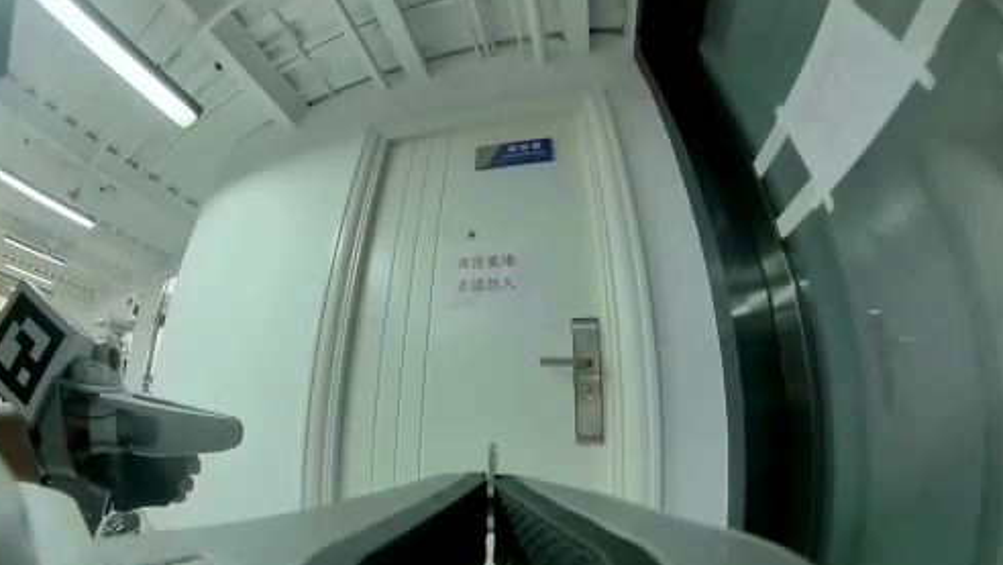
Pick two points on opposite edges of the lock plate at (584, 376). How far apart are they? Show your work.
Real size: about 31.6 cm
Edges: (584, 318), (590, 440)
Size in the image = sqrt((590 - 584)^2 + (440 - 318)^2) = 122 px
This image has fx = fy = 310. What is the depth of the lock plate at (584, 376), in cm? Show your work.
Distance = focal length * real size / size in the image = 310 * 31.6 / 122 = 80.3 cm
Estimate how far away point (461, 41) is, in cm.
131.8
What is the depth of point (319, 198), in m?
1.240
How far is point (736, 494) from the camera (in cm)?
53.3
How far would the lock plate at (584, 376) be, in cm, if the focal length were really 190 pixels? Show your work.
Distance = focal length * real size / size in the image = 190 * 31.6 / 122 = 49.2 cm
